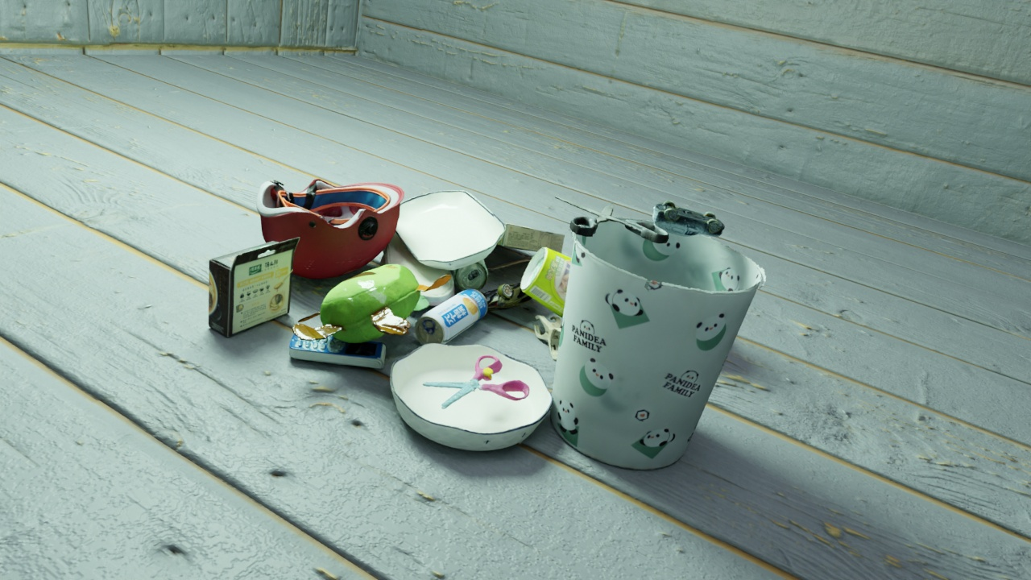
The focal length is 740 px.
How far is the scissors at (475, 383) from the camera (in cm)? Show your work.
Edge pixels: (423, 384), (530, 391)
Real span parallel to the image plane ≈ 12.9 cm
Span in the image = √((530 − 423)² + (391 − 384)²) = 107 px
Distance from the camera = focal length × real span ÷ span in the image = 740 × 12.9 ÷ 107 = 89.2 cm
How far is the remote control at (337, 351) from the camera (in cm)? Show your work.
Edge pixels: (288, 345), (385, 356)
Real span parallel to the image plane ≈ 13.0 cm
Span in the image = √((385 − 288)² + (356 − 345)²) = 98 px
Distance from the camera = focal length × real span ÷ span in the image = 740 × 13.0 ÷ 98 = 98.2 cm
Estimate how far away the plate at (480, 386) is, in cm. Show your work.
Edge pixels: (391, 395), (551, 399)
Real span parallel to the image plane ≈ 20.0 cm
Span in the image = √((551 − 391)² + (399 − 395)²) = 160 px
Distance from the camera = focal length × real span ÷ span in the image = 740 × 20.0 ÷ 160 = 92.5 cm
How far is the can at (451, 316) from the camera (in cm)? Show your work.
Edge pixels: (416, 339), (485, 297)
Real span parallel to the image plane ≈ 12.0 cm
Span in the image = √((485 − 416)² + (339 − 297)²) = 81 px
Distance from the camera = focal length × real span ÷ span in the image = 740 × 12.0 ÷ 81 = 109.6 cm
